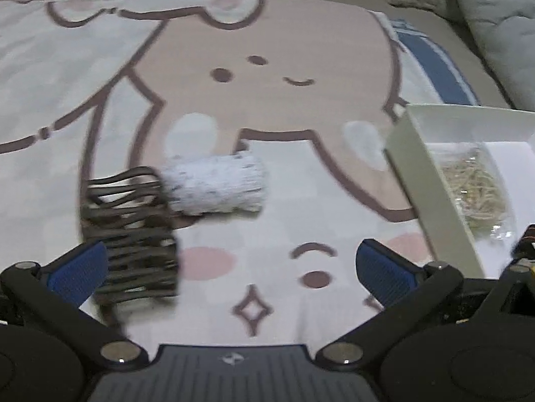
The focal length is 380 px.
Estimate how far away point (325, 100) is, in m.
0.39
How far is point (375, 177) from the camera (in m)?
0.33
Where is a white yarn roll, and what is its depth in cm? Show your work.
Position in the image: (220, 183)
Edge pixels: (211, 156), (214, 212)
Size in pixels = √((214 - 211)² + (212 - 156)²) = 56 px
True size ≈ 4.1 cm
Depth = focal length × true size / size in pixels = 380 × 4.1 / 56 = 27.8 cm
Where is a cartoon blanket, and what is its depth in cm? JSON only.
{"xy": [37, 98], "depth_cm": 34.6}
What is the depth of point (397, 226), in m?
0.29
